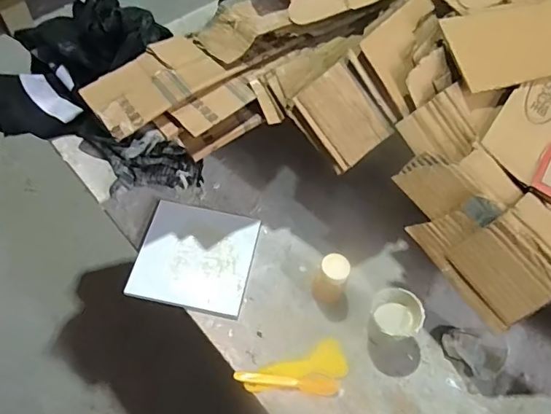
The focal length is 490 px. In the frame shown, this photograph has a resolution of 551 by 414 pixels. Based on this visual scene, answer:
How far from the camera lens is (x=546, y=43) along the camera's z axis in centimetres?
60.2

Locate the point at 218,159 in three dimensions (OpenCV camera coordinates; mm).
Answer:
(-90, -75, 769)

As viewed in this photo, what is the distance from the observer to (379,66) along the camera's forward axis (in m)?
0.570

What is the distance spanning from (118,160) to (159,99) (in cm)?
20.8

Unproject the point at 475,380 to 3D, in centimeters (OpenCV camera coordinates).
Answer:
(24.8, 21.5, 60.6)

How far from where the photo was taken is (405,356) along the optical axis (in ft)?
2.027

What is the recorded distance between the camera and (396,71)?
0.576m

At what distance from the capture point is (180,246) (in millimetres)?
671

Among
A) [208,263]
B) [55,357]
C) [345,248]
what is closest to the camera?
[208,263]

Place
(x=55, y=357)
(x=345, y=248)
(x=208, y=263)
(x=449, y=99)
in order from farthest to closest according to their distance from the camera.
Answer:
(x=55, y=357)
(x=345, y=248)
(x=208, y=263)
(x=449, y=99)

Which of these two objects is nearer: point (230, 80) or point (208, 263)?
point (230, 80)

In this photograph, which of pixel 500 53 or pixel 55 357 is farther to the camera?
pixel 55 357

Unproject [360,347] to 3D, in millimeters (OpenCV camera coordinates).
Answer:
(108, 179, 623)

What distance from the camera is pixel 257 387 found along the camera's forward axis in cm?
59.0

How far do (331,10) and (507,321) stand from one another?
1.365 feet

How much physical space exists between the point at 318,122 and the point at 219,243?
22.6cm

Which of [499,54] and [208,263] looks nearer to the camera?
[499,54]

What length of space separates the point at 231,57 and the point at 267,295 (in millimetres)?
310

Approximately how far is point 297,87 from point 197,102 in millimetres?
123

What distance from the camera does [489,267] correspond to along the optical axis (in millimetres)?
535

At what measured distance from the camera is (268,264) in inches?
26.69

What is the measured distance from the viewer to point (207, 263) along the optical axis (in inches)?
26.11

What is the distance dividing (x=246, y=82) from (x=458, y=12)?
0.273 m
